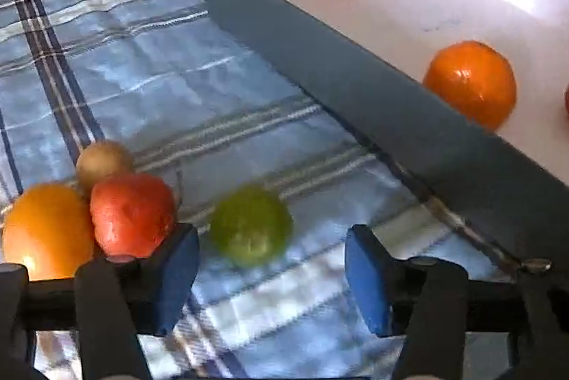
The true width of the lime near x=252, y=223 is 2.5 centimeters.
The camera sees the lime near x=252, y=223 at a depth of 15.7 centimeters.
